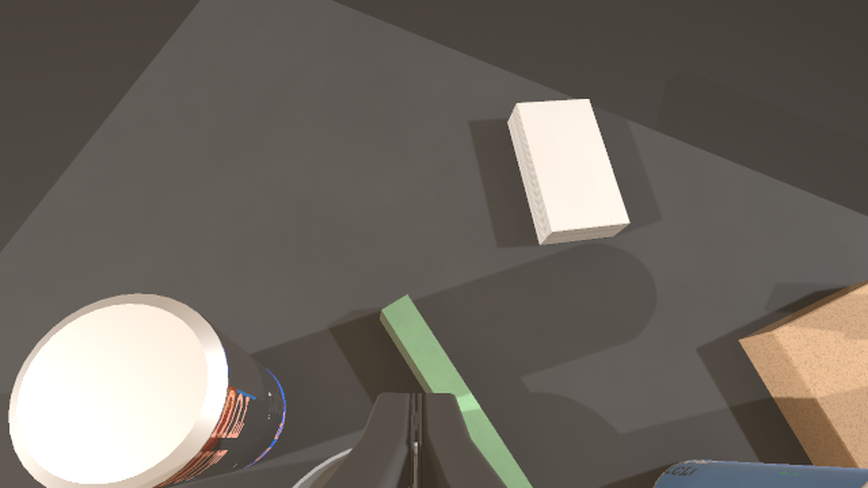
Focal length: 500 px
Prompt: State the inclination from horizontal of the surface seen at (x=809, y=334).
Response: about 0°

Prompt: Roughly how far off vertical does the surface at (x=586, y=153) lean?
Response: about 90°

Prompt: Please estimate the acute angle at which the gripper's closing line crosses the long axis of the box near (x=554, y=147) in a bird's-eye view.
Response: about 80°

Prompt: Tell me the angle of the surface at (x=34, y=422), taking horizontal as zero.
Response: about 0°

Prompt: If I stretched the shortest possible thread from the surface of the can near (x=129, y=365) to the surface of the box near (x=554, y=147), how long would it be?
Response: about 6.7 in

